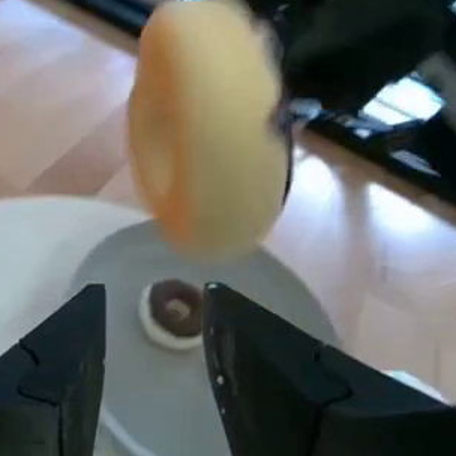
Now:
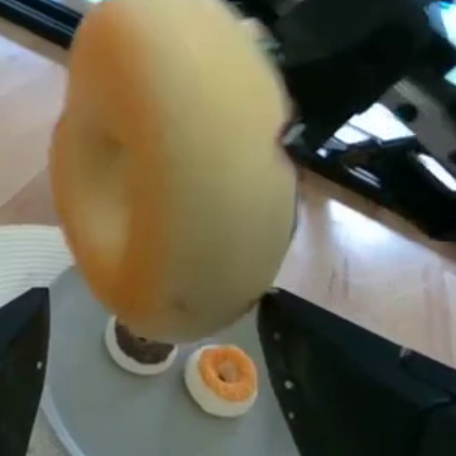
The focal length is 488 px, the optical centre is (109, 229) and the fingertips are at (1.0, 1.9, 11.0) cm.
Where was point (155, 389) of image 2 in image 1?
[190, 366]
